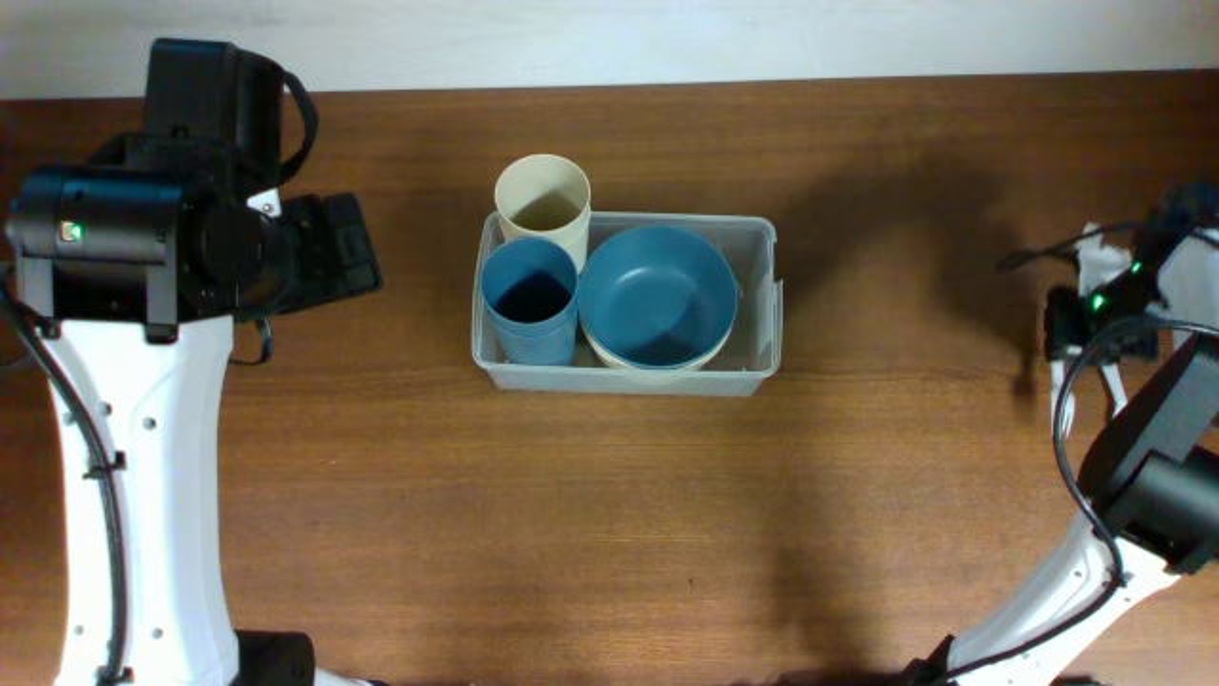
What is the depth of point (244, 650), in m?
0.454
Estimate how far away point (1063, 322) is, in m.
0.844
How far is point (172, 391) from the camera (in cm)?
36.4
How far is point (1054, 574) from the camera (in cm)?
60.6
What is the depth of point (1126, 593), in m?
0.579
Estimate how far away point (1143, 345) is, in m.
0.840
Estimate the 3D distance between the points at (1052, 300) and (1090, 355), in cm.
6.3
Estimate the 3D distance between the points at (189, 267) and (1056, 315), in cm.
77.9
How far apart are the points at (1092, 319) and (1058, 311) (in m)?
0.034
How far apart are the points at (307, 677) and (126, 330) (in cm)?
23.0
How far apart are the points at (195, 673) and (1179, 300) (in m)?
0.684
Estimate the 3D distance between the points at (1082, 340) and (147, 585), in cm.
81.1
